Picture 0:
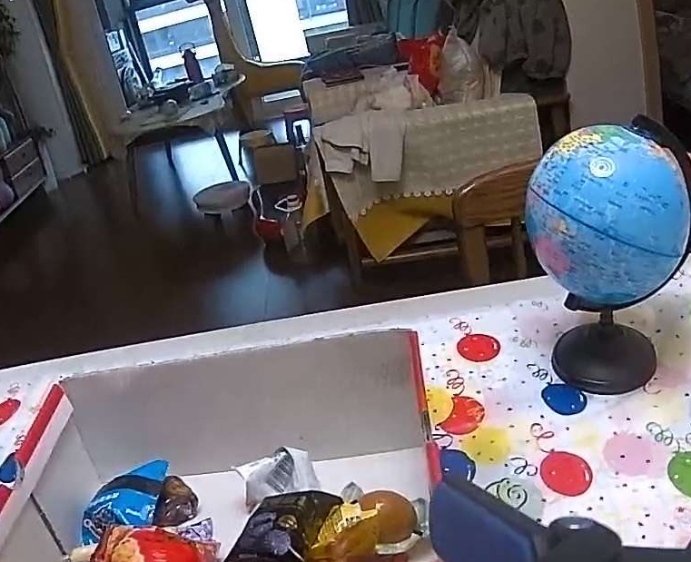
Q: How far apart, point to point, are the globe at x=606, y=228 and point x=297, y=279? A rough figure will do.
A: Approx. 210 cm
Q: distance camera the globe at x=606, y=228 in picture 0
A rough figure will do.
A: Approx. 46 cm
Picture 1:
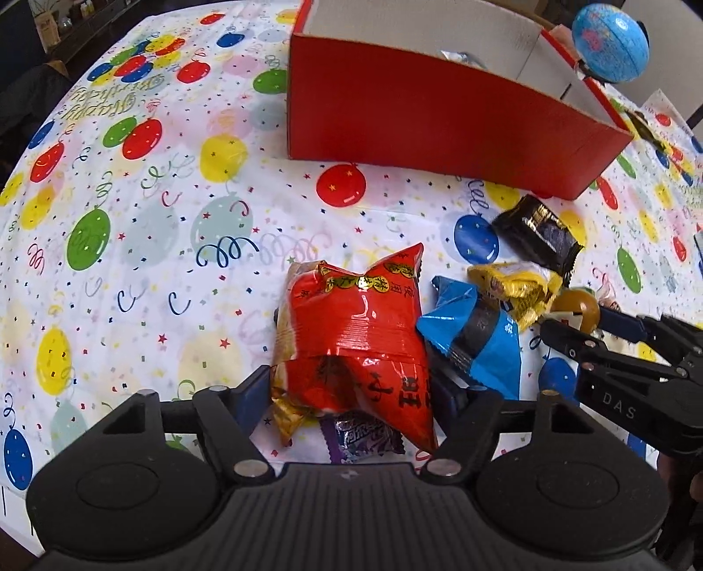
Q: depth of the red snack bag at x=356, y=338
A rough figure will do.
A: Approx. 12 cm
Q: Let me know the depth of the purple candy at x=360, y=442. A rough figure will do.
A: Approx. 16 cm
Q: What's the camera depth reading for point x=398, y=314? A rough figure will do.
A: Approx. 13 cm
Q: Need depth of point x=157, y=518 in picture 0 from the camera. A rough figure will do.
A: Approx. 46 cm
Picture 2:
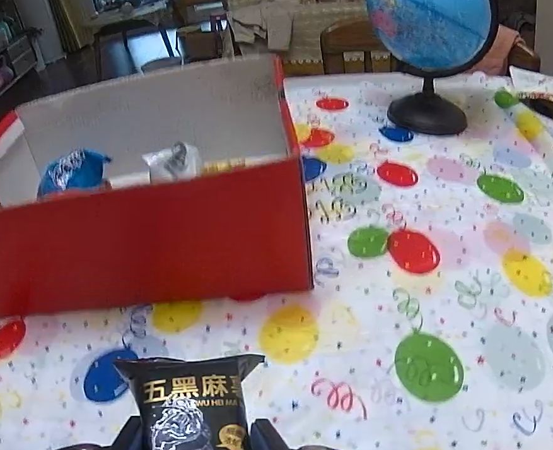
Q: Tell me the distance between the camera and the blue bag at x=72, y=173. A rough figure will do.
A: Approx. 40 cm
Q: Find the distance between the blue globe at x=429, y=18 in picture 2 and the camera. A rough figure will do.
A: Approx. 42 cm
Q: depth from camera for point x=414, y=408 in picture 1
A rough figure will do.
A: Approx. 12 cm
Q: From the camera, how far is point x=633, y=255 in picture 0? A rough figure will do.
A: Approx. 46 cm
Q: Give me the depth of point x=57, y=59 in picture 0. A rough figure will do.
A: Approx. 442 cm
